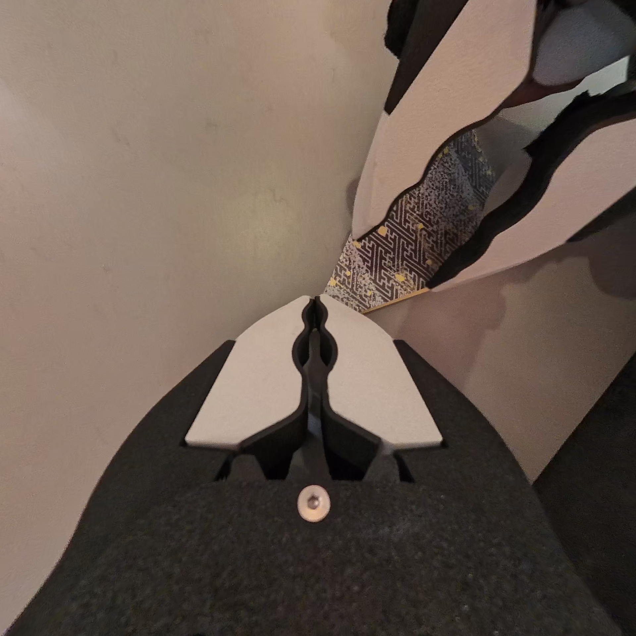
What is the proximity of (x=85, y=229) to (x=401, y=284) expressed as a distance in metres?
0.167

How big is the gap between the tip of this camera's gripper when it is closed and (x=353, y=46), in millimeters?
166

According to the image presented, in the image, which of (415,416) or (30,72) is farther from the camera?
(30,72)

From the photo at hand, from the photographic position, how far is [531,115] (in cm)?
18.9

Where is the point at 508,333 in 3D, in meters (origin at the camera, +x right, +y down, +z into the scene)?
(0.119, 0.010, 0.167)

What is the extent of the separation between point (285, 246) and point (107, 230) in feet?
0.290

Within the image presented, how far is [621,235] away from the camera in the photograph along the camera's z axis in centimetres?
19.1

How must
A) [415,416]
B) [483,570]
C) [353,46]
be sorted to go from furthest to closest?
1. [353,46]
2. [415,416]
3. [483,570]

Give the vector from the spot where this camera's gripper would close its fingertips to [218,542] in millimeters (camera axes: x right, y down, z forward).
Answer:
(-15, 47, -99)

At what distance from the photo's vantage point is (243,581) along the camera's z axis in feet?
0.132

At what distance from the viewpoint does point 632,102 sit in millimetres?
79

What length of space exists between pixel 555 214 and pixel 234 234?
14.1 cm

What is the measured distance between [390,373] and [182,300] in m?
0.109

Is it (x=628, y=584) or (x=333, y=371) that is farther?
(x=628, y=584)

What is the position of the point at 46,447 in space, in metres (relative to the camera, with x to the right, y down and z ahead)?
(-0.121, 0.057, 0.119)

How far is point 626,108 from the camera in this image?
0.259ft

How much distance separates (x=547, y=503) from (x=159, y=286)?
0.247 metres

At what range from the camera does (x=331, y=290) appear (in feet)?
0.492

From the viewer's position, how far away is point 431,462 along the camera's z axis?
0.059m

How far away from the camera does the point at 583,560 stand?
0.448 ft

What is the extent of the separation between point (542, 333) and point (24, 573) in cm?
29.1

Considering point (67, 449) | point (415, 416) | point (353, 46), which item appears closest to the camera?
point (415, 416)

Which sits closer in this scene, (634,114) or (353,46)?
(634,114)

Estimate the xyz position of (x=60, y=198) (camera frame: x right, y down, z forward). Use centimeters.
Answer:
(-12.6, -5.8, 13.0)

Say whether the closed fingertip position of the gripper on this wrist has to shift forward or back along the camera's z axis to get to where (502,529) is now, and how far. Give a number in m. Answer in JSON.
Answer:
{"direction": "back", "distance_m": 0.094}

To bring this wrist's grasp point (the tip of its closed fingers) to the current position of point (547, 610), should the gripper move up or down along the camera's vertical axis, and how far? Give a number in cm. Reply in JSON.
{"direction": "down", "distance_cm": 5.1}

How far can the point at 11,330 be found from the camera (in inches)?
4.77
